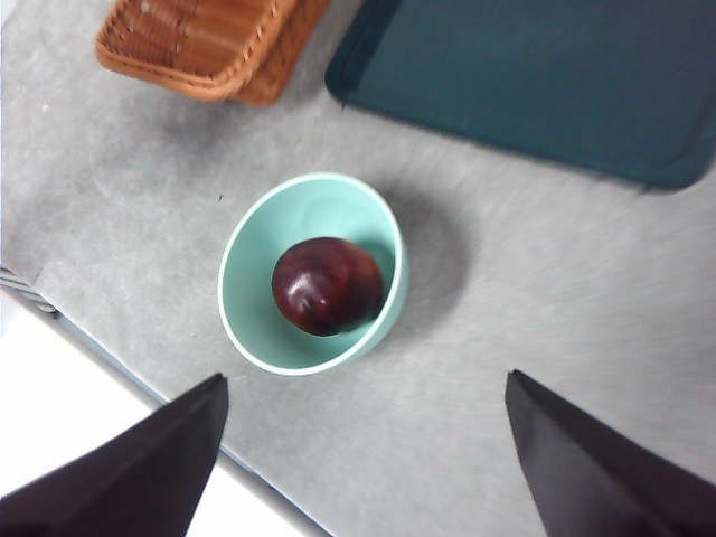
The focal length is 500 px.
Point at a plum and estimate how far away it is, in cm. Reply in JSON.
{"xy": [328, 286], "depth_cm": 27.8}
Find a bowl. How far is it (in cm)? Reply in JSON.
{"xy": [250, 241], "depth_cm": 31.8}
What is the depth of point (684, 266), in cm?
26.2
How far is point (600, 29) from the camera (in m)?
0.315
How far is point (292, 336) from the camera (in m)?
0.321
